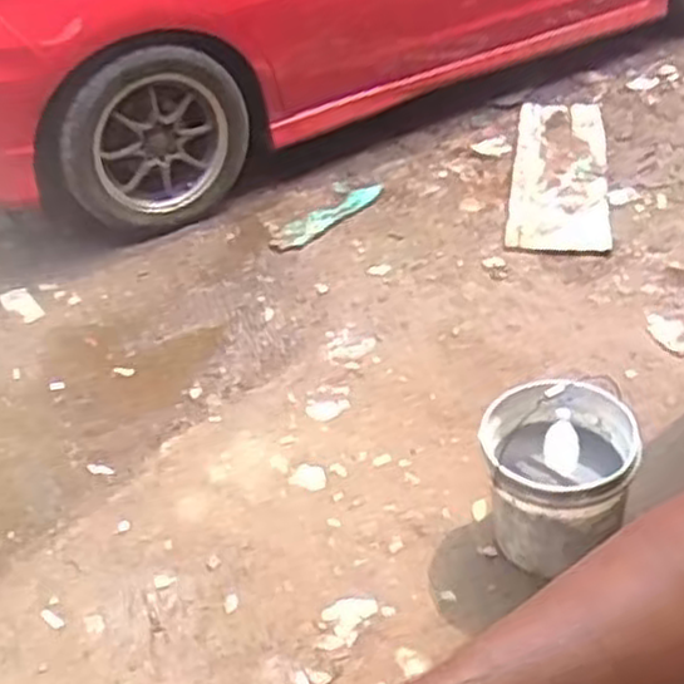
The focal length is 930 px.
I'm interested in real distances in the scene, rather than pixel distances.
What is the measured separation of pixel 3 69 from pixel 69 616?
56.42 inches

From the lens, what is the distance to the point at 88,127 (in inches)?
95.83

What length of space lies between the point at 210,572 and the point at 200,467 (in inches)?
11.30

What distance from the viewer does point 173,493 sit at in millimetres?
1895

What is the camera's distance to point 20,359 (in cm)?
238.6

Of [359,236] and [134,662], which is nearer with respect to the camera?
[134,662]

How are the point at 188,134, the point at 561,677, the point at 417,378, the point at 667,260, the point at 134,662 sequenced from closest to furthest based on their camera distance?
1. the point at 561,677
2. the point at 134,662
3. the point at 417,378
4. the point at 667,260
5. the point at 188,134

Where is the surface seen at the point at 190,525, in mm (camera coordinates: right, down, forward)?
(-296, 357, 1815)

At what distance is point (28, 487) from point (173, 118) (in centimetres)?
114.7

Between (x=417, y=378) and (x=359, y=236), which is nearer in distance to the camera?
(x=417, y=378)

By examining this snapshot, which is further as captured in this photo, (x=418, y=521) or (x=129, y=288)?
(x=129, y=288)

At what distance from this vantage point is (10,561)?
1.828 metres

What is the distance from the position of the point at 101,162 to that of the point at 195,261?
366 mm

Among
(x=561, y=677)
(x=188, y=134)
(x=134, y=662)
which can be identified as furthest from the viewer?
(x=188, y=134)

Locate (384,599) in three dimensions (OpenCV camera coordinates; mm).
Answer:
(75, 454, 1640)

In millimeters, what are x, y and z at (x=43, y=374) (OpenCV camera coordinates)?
(-752, 82, 2349)

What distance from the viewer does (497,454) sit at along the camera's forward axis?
5.417 ft

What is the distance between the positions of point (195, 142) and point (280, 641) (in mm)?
1593

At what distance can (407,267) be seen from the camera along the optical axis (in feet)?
8.112

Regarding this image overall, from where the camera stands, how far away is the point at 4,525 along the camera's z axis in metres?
1.921

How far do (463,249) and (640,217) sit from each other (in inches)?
20.04

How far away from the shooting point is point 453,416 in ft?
6.494

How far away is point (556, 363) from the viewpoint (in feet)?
6.881
